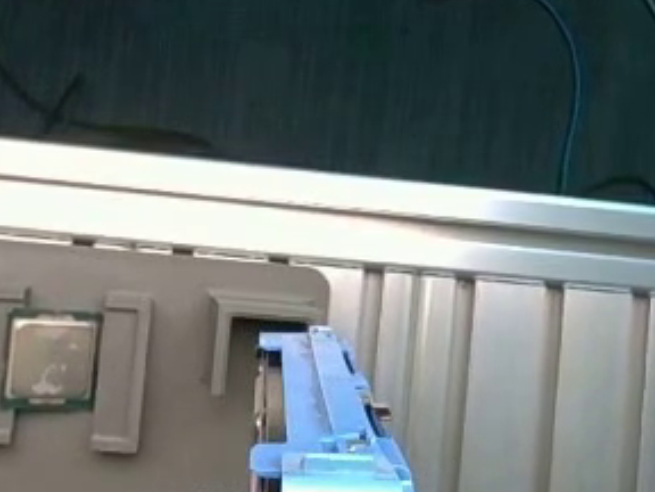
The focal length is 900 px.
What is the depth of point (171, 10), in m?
1.208
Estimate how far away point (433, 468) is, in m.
0.374
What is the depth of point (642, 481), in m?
0.384
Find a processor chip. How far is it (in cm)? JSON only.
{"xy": [51, 342], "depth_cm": 34.2}
